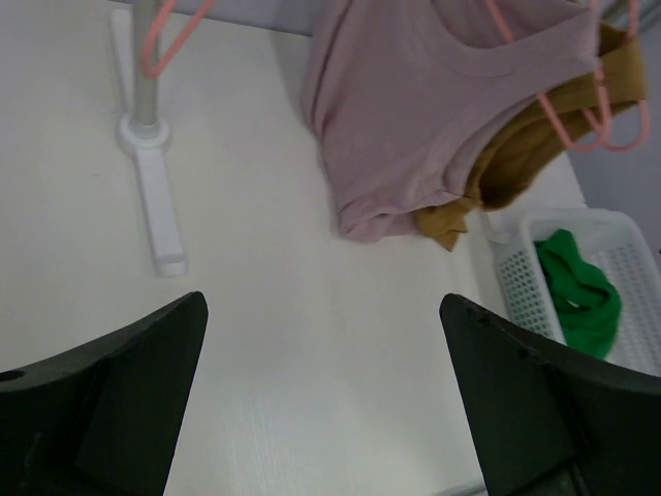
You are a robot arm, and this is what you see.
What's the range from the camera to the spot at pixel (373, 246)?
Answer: ~576 mm
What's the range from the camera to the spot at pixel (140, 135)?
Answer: ~474 mm
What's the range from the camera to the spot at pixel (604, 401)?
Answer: ~63 mm
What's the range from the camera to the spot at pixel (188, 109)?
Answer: ~544 mm
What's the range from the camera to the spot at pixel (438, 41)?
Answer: ~399 mm
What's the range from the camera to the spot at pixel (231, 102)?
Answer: ~573 mm
